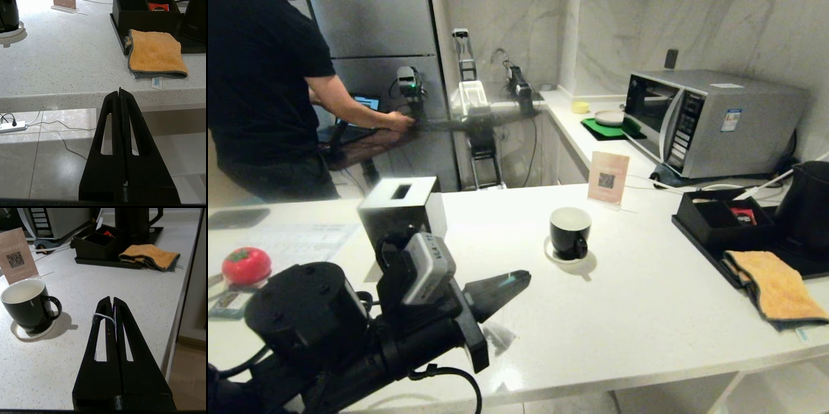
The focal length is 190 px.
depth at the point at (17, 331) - 421mm.
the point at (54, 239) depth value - 797mm.
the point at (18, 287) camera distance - 403mm.
